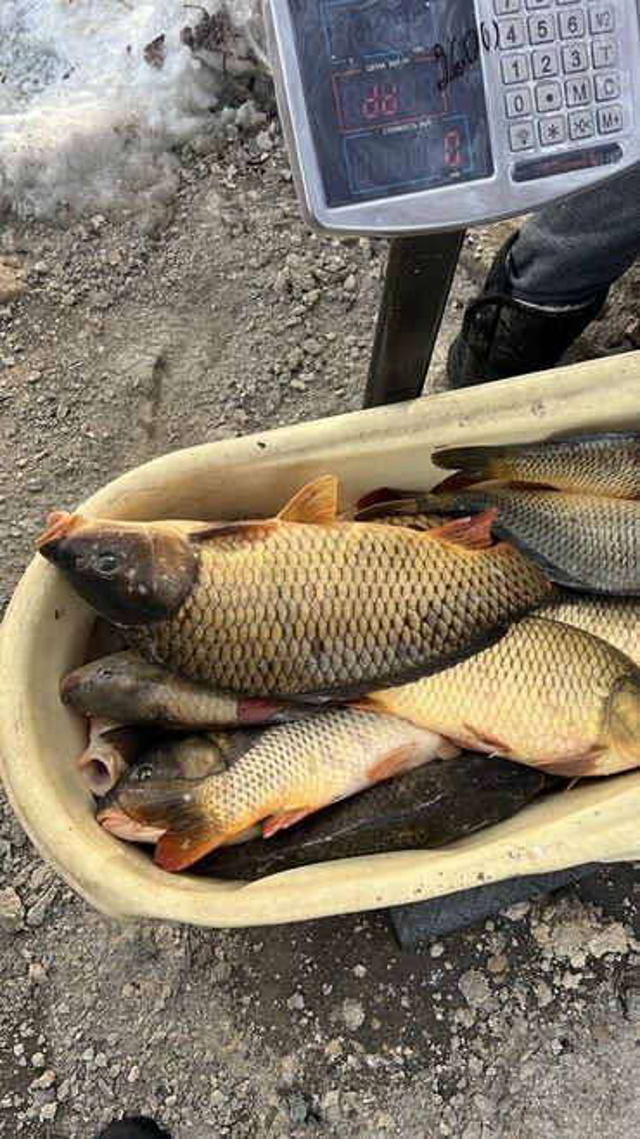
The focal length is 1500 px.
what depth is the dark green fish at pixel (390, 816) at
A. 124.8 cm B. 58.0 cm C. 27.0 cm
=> A. 124.8 cm
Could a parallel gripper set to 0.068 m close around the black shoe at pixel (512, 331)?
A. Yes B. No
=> B. No
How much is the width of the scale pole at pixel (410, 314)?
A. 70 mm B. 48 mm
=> B. 48 mm
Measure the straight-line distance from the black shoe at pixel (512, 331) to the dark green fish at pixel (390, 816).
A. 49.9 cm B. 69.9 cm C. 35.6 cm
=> A. 49.9 cm
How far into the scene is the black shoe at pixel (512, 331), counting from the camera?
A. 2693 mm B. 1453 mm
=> B. 1453 mm
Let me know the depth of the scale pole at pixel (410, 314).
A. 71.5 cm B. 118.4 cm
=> B. 118.4 cm
